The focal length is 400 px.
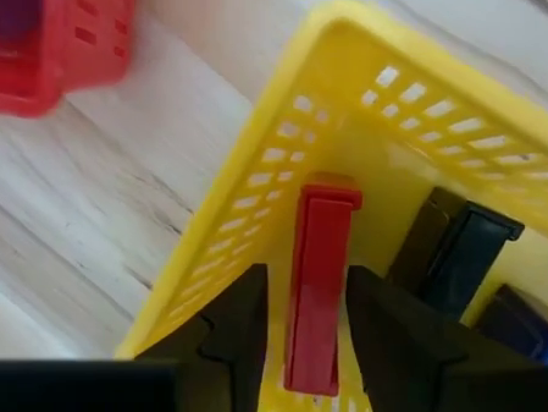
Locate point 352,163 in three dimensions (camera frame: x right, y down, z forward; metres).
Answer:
(0.027, -0.015, 0.136)

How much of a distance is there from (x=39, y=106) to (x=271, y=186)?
0.198ft

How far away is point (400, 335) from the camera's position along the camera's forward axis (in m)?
0.070

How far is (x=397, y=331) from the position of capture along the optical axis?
0.236 ft

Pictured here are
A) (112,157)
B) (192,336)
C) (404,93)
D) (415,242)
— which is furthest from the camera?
(112,157)

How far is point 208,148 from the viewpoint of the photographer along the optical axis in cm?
14.4

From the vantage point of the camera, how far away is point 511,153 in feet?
0.298

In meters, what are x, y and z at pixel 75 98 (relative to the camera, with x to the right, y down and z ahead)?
(-0.075, -0.040, 0.148)

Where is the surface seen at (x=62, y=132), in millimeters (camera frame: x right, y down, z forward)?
(-81, -28, 152)

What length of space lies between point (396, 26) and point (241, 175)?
0.042 m

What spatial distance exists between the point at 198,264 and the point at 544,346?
0.095 metres

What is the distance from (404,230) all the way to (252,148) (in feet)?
0.250

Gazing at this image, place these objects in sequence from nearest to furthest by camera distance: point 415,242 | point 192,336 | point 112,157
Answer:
point 192,336, point 415,242, point 112,157

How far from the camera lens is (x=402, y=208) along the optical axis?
0.136m

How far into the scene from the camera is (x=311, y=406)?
0.139 meters

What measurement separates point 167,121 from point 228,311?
0.091 meters

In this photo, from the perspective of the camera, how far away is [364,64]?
0.297 feet

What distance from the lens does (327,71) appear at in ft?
0.304

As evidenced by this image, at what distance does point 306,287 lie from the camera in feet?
0.350

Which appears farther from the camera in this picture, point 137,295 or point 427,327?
point 137,295

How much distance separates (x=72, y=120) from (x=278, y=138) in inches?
3.82

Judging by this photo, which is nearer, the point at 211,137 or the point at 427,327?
the point at 427,327

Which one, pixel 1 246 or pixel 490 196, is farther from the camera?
pixel 1 246
